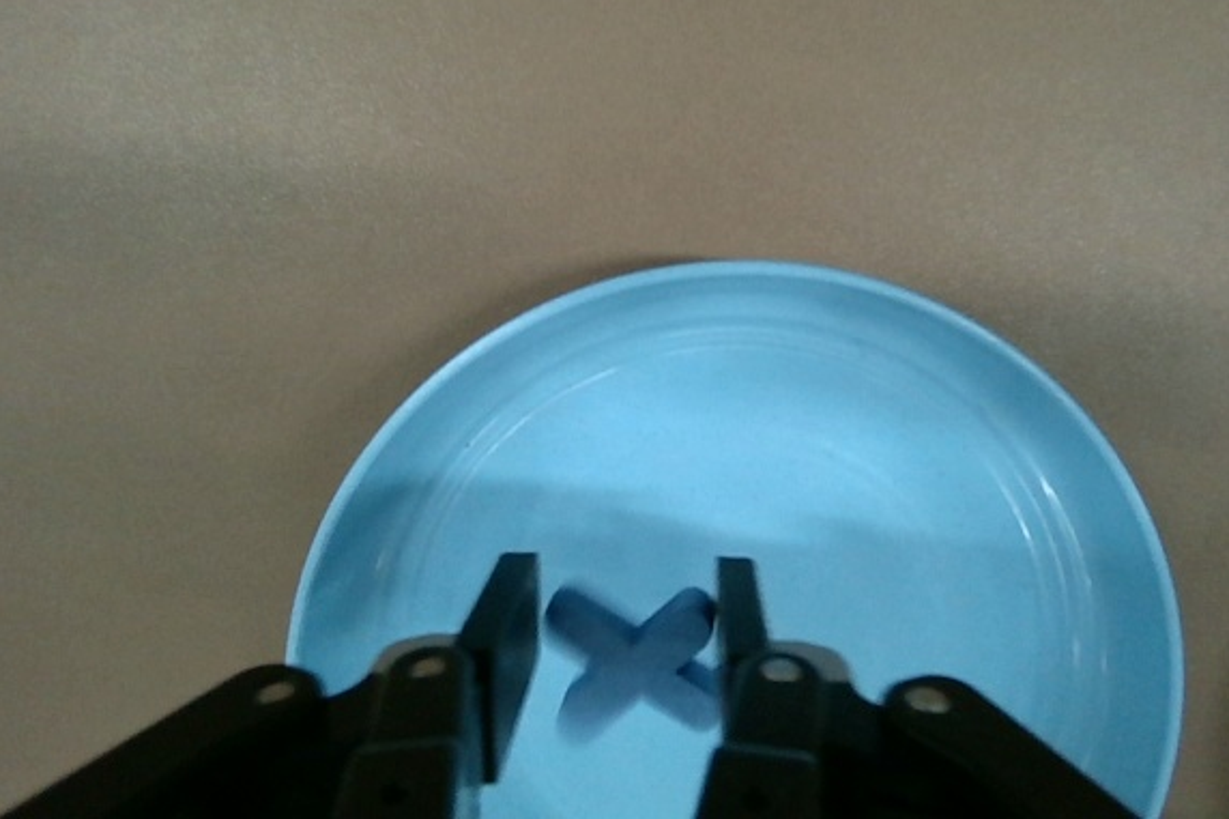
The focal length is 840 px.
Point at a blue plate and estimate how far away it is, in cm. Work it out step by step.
Location: (815, 422)
Endpoints: (368, 447), (1167, 569)
Size in pixels = √((1167 − 368)² + (569 − 447)²) = 808 px
Actual size ≈ 16.0 cm
Depth = focal length × actual size / size in pixels = 840 × 16.0 / 808 = 16.6 cm
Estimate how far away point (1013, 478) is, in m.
0.172
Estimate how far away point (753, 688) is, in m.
0.113
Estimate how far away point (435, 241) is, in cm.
18.4
